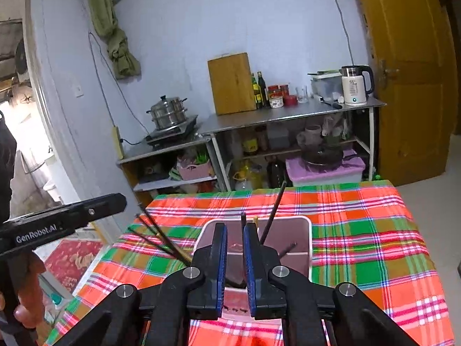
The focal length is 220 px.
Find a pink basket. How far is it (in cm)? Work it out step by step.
Pixel: (192, 172)
Edge pixels: (179, 174), (212, 168)
Apparent size = √((212 - 179)² + (174 - 168)²) = 34 px
Physical size ≈ 23.1 cm
Distance = focal length × physical size / apparent size = 220 × 23.1 / 34 = 149.5 cm
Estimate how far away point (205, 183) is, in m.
1.639
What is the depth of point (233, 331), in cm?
27.2
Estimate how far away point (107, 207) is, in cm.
17.2
